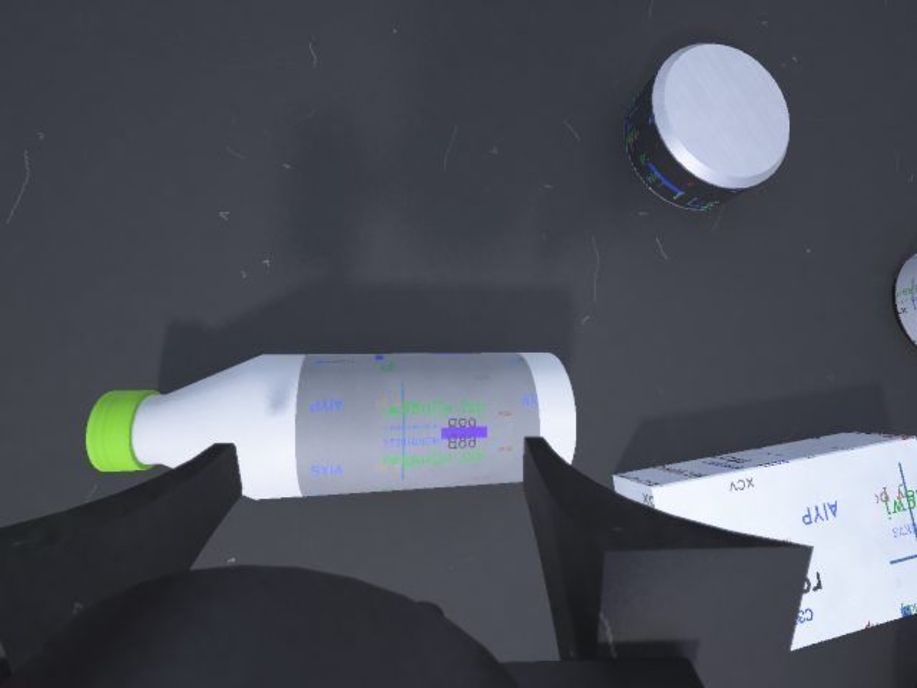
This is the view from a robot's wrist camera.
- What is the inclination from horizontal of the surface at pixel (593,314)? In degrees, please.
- approximately 0 degrees
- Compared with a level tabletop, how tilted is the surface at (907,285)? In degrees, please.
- approximately 90 degrees
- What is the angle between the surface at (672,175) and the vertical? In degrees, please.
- approximately 0 degrees
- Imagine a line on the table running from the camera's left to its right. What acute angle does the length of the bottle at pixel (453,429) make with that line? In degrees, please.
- approximately 2 degrees
